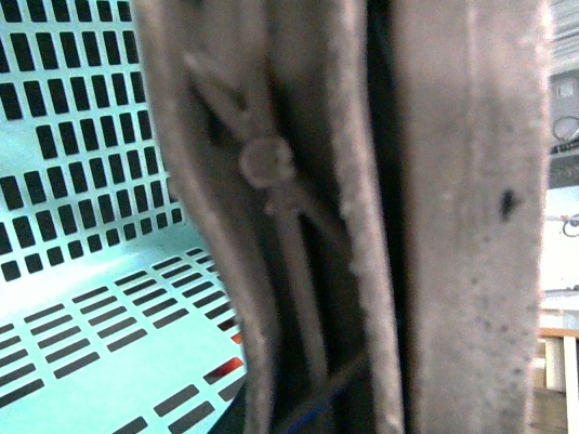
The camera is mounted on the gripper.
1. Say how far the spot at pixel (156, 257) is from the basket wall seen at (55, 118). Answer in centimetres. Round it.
~12 cm
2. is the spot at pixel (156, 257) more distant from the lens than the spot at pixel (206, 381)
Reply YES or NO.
YES
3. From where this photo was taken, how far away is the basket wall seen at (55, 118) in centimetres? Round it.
~27 cm
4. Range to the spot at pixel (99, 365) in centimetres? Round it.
~25 cm
